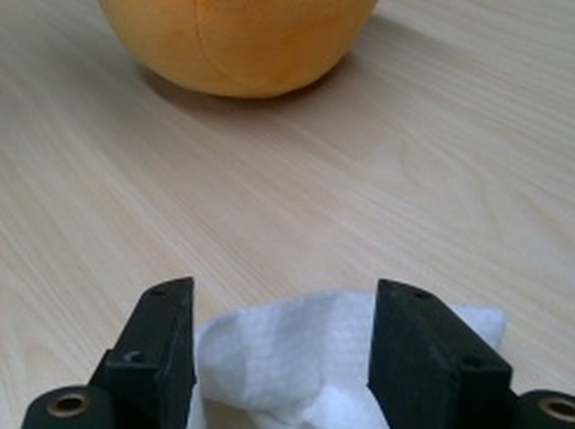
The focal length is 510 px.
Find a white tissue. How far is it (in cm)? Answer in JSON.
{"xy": [285, 348], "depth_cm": 14.5}
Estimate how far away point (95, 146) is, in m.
0.273
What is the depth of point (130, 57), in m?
0.324
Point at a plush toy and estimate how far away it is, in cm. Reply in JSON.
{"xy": [233, 48], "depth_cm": 21.1}
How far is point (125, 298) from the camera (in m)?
0.206
